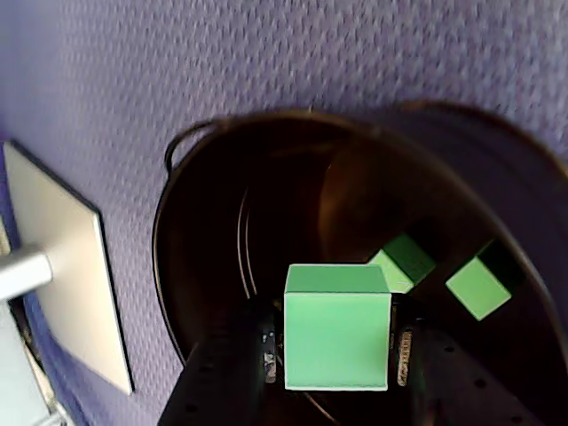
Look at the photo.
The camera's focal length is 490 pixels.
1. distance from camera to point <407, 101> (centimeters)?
Point <407, 101> sits about 20.4cm away.
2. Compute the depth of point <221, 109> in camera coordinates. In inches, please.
Around 10.2in.
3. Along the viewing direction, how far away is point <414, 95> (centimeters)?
That's 20.2cm.
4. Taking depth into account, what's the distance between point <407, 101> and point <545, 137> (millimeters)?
Estimated: 62mm.
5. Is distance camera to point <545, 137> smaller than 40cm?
Yes.
